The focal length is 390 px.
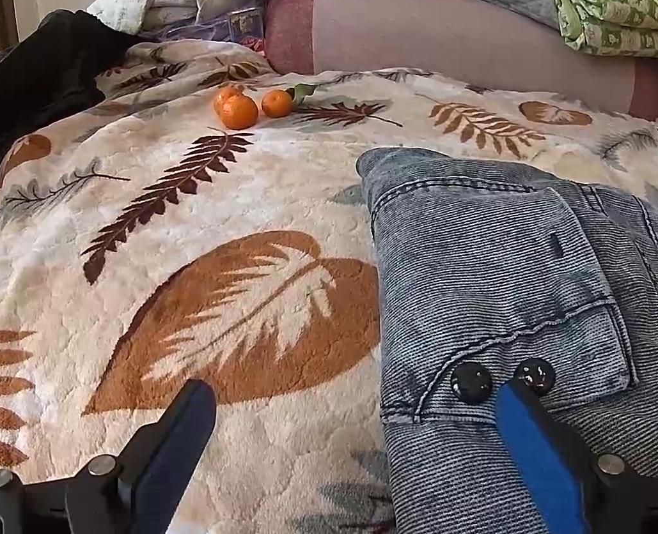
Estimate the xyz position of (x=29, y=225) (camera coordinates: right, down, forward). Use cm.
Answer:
(-24.2, -3.5, 24.8)

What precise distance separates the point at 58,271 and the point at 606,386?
28.5cm

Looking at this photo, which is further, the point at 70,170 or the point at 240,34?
the point at 240,34

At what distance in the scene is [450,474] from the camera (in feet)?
0.32

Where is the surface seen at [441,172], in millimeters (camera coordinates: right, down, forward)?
(55, -47, 185)

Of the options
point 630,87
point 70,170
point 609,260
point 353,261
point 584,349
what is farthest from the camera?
point 630,87

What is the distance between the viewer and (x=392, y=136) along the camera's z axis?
36.5 centimetres

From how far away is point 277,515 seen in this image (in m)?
0.12

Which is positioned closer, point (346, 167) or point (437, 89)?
point (346, 167)

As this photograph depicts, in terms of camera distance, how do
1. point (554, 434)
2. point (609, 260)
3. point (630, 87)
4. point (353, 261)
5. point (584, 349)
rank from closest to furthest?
point (554, 434) → point (584, 349) → point (609, 260) → point (353, 261) → point (630, 87)

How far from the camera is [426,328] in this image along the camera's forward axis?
0.431 ft

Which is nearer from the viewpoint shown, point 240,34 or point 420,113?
point 420,113

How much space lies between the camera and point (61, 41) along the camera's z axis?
40.9 centimetres

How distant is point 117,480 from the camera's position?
65 mm

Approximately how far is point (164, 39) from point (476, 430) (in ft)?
2.59

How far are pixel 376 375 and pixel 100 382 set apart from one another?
0.412 feet

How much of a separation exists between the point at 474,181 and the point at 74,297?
0.23 meters

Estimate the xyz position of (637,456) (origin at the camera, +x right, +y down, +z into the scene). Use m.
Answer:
(0.092, 0.057, 0.080)

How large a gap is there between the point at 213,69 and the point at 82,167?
342mm

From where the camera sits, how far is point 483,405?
109 millimetres

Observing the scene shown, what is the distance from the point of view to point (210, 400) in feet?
0.36

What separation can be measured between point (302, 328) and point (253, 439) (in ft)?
0.19

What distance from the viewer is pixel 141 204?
0.27 meters
